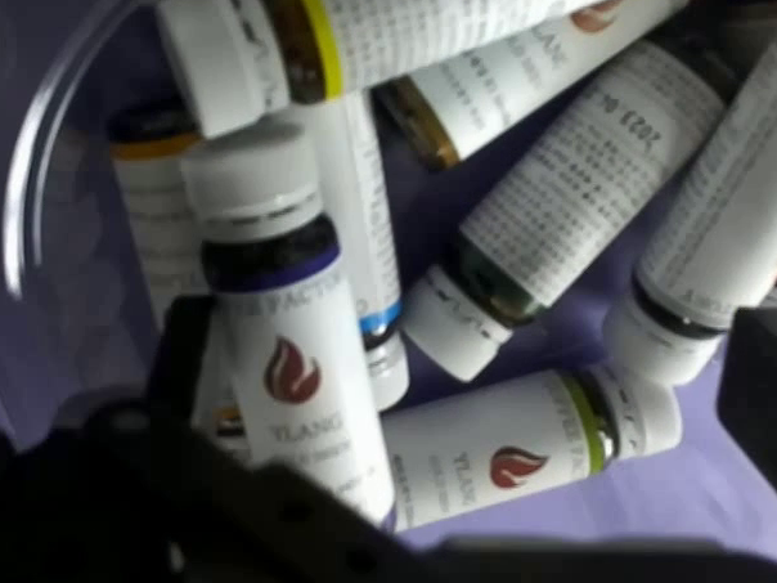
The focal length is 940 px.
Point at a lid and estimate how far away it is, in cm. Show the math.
Location: (218, 34)
Edge pixels: (174, 73), (274, 35)
Size in the image = sqrt((274 - 174)^2 + (73 - 35)^2) = 107 px
True size: about 1.5 cm
Distance = focal length * true size / size in the image = 940 * 1.5 / 107 = 13.2 cm
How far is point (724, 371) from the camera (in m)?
0.161
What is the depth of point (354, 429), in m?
0.162
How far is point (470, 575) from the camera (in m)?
0.088
